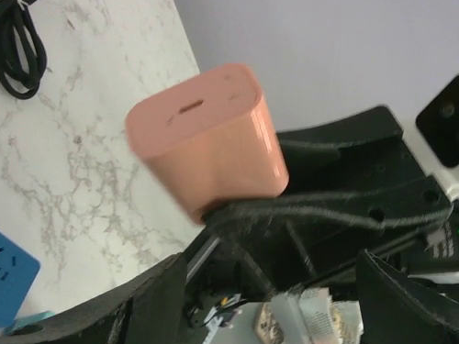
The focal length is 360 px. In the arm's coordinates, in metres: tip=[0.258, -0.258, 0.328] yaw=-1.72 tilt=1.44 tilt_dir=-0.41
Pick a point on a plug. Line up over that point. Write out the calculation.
Plug: pixel (5, 270)
Where the gripper would land: (247, 259)
Offset right in the picture ≈ 0.015 m, after correcting for the viewing angle (in raw pixels, the point is left of the landing spot)
Offset up in the picture ≈ 0.022 m, after correcting for the viewing angle (in raw pixels, the point is below the landing spot)
Picture right, in the arm's axes = (cos(yaw), sin(yaw)) = (cos(-1.72), sin(-1.72)) = (-0.149, -0.989)
Picture up, in the arm's axes = (-sin(yaw), cos(yaw)) = (0.989, -0.149)
Move = offset right * picture right + offset up * picture up = 0.015 * (-0.149, -0.989) + 0.022 * (0.989, -0.149) = (0.020, -0.018) m
Goal = tip + move = (0.258, -0.258) + (0.020, -0.018) = (0.278, -0.276) m
Length of the move = sqrt(0.020^2 + (-0.018)^2) = 0.027 m
Lined up before the move (within 0.02 m)? 0.027 >= 0.02, so no
